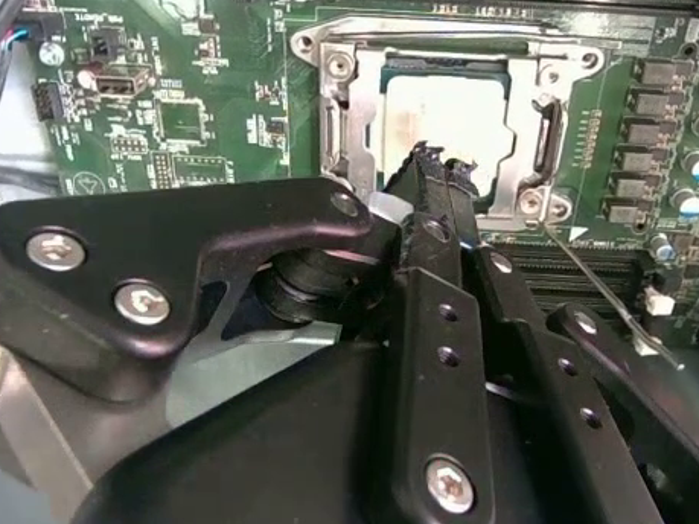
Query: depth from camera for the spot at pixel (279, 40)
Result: about 19.7 centimeters
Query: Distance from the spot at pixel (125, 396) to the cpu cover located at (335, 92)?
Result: about 15.1 centimeters
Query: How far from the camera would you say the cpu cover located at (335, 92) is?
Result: about 20.1 centimeters
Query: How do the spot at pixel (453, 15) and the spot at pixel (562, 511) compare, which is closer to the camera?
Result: the spot at pixel (562, 511)
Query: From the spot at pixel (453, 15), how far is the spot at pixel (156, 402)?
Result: about 15.7 centimeters
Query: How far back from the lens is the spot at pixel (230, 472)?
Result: about 6.2 centimeters
